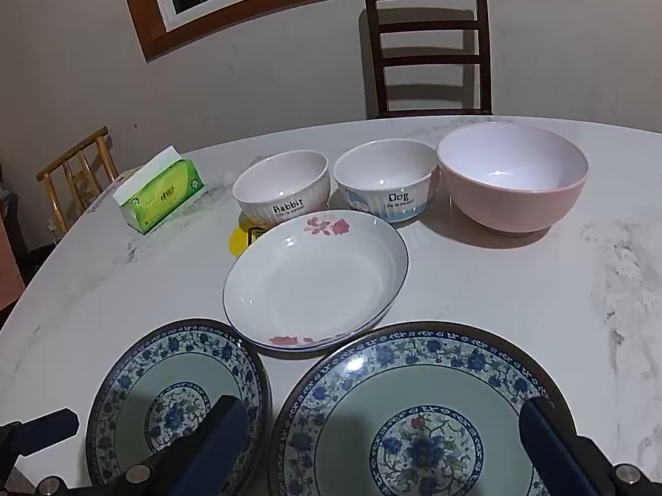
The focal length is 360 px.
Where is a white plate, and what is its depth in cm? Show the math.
Position in the image: (318, 277)
Endpoints: (232, 326), (401, 237)
Size in pixels = sqrt((401 - 232)**2 + (326 - 237)**2) = 191 px
Actual size ~ 16.8 cm
Depth = focal length * actual size / size in pixels = 360 * 16.8 / 191 = 31.7 cm
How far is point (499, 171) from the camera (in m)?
0.380
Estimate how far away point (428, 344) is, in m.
0.260
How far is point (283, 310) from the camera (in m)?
0.322
